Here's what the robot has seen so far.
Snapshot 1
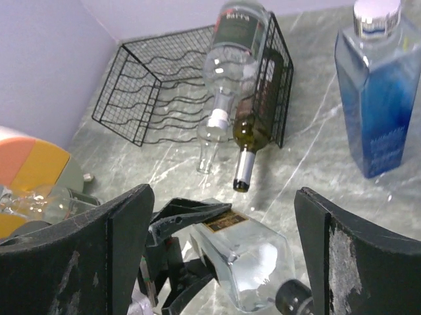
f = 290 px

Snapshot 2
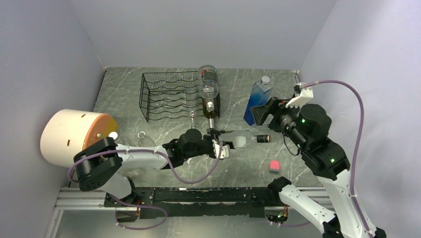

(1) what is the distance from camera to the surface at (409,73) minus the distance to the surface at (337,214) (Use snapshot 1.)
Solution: 138 mm
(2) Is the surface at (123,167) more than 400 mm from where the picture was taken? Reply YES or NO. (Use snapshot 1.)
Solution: YES
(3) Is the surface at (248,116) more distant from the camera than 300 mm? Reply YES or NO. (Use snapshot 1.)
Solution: YES
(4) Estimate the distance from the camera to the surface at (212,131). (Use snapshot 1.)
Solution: 432 mm
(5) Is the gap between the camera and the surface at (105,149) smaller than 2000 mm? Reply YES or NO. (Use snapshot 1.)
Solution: YES
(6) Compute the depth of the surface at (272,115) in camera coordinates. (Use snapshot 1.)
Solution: 518 mm
